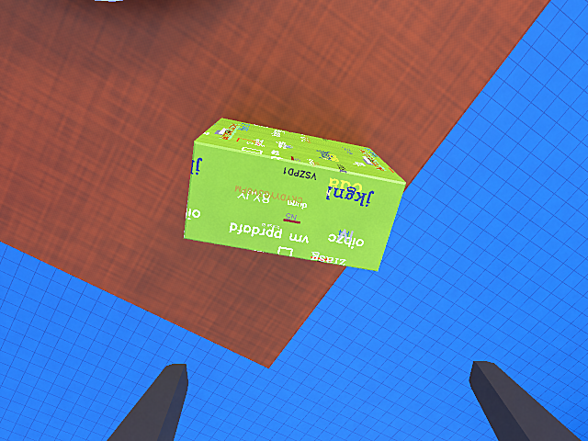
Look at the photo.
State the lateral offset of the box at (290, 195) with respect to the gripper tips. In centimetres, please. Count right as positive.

-0.8

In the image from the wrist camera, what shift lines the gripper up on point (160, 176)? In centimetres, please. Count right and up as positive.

(-8.5, 0.2)

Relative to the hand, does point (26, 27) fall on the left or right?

left

